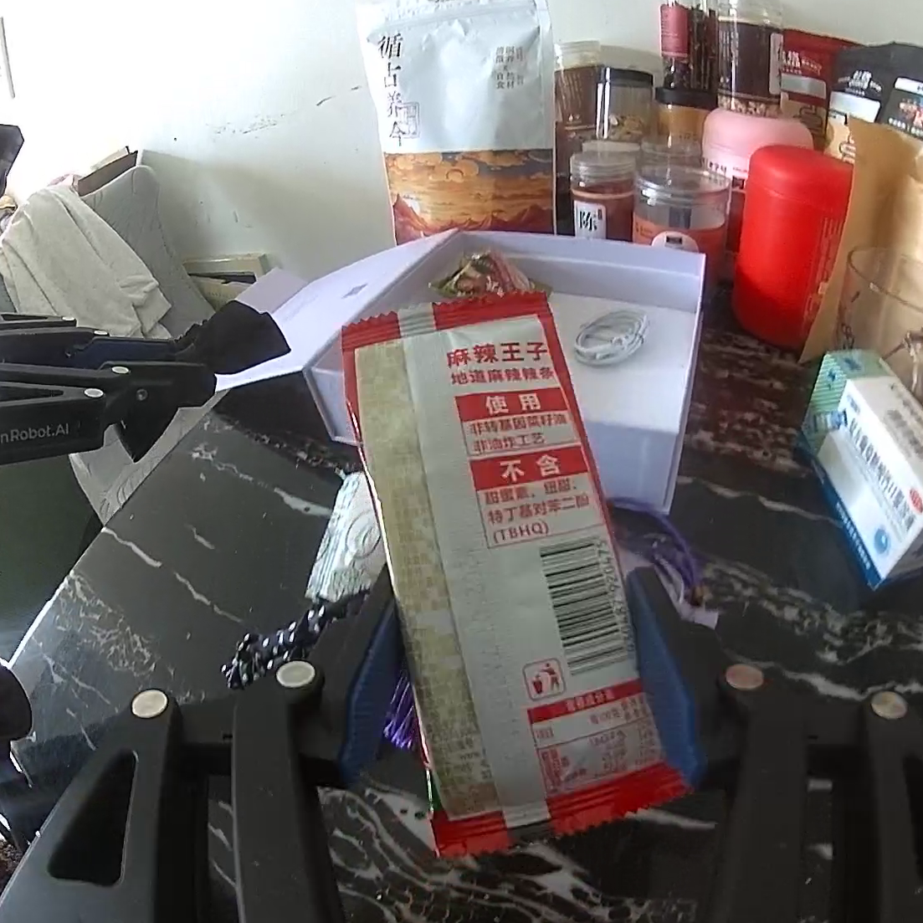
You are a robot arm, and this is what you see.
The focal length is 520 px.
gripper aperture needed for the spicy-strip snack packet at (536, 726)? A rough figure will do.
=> About 5 centimeters
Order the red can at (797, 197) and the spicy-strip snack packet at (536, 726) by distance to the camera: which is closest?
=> The spicy-strip snack packet
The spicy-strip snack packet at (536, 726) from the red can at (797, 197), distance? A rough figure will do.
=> About 36 centimeters
